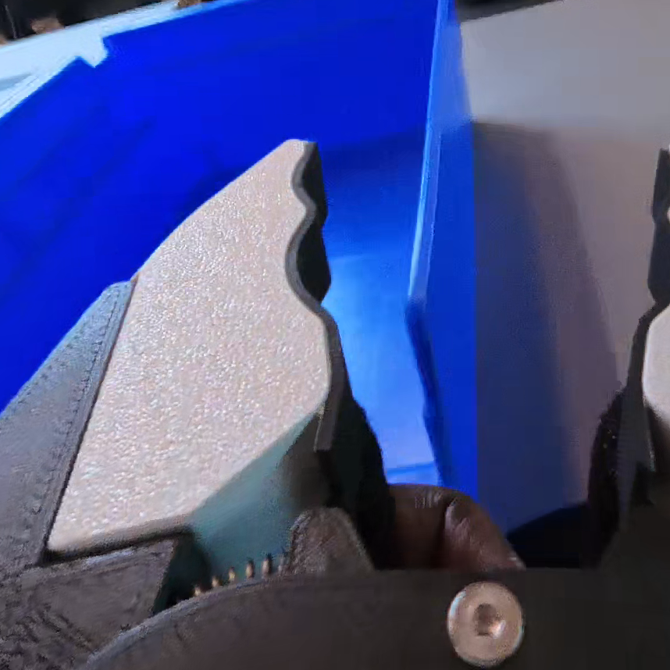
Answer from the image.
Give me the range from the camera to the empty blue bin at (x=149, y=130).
The distance from the camera to the empty blue bin at (x=149, y=130) is 0.403 m.
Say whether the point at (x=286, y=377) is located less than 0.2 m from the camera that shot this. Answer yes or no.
yes
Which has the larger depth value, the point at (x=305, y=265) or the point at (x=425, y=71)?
Between the point at (x=305, y=265) and the point at (x=425, y=71), the one lying at greater depth is the point at (x=425, y=71).
